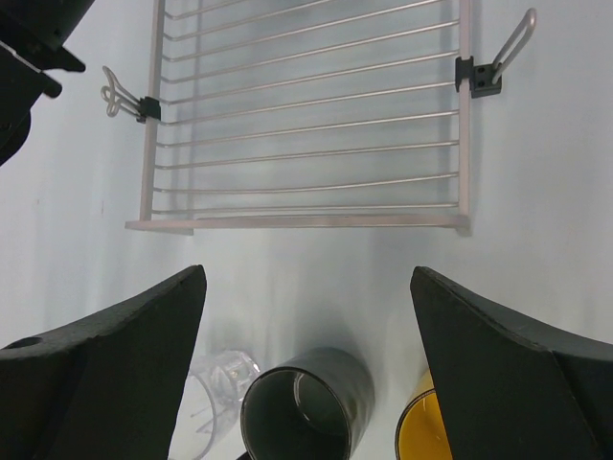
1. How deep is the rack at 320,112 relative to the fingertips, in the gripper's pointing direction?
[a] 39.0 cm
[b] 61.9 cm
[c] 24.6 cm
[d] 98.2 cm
c
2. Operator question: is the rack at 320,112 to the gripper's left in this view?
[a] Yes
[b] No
b
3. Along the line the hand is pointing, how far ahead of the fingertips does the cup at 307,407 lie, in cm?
1.2 cm
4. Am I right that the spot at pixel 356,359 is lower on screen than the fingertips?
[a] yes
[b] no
a
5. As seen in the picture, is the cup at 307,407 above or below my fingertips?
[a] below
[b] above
a
